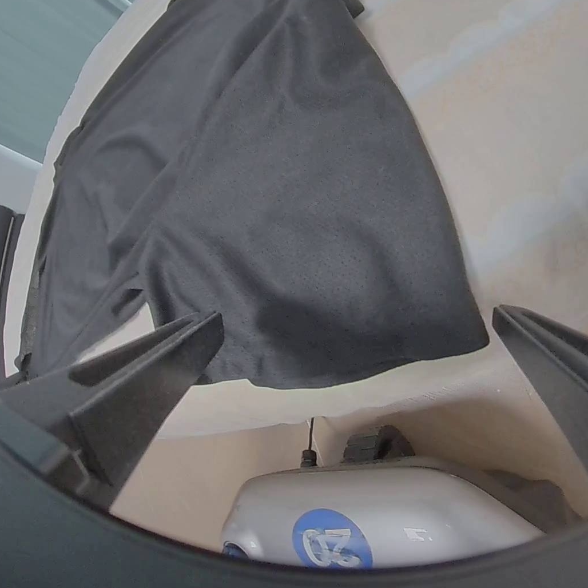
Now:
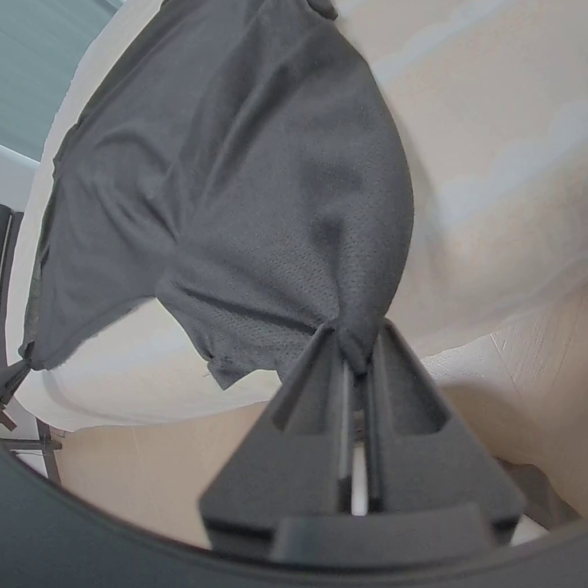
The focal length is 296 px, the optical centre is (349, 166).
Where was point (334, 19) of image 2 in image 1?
[360, 17]
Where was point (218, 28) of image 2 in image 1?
[231, 27]
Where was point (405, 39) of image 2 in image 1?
[450, 37]
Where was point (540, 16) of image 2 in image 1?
out of view
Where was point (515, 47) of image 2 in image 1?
[574, 49]
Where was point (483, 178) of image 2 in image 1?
[551, 195]
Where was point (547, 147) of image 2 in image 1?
out of view
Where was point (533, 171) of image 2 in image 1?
out of view
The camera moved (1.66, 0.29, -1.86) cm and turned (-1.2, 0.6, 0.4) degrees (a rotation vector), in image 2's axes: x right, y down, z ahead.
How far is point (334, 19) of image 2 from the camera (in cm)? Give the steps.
Same point in image 1: (360, 17)
Lens distortion: too large to triangulate
Estimated depth ≈ 18.8 cm
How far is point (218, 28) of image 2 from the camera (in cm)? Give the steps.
Same point in image 1: (231, 27)
Lens distortion: too large to triangulate
Estimated depth ≈ 26.1 cm
